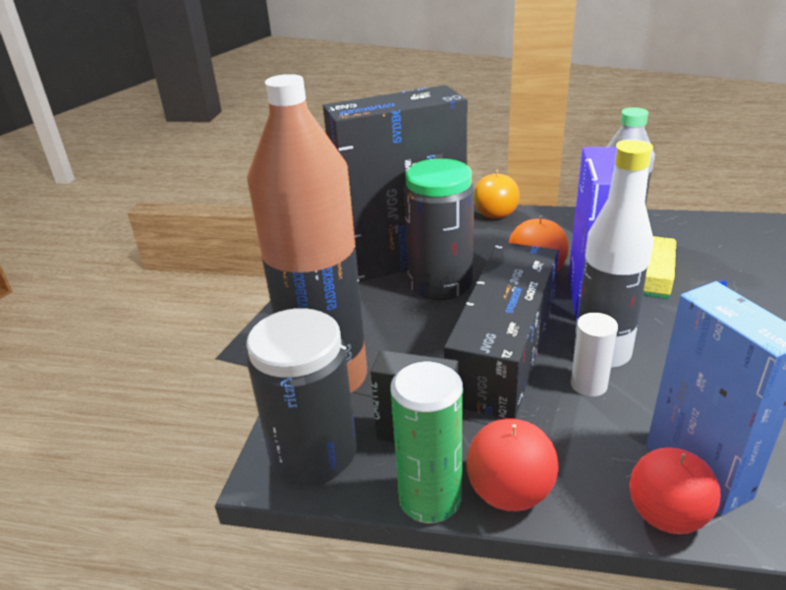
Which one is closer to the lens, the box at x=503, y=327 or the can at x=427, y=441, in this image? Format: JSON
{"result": "can"}
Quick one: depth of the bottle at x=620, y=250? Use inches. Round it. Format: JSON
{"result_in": 24}
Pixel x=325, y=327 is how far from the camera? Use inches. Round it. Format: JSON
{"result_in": 22}
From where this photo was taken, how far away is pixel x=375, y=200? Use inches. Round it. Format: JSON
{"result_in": 32}
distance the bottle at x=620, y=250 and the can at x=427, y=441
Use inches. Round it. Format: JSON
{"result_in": 11}
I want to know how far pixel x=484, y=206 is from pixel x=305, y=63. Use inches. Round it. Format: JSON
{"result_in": 150}
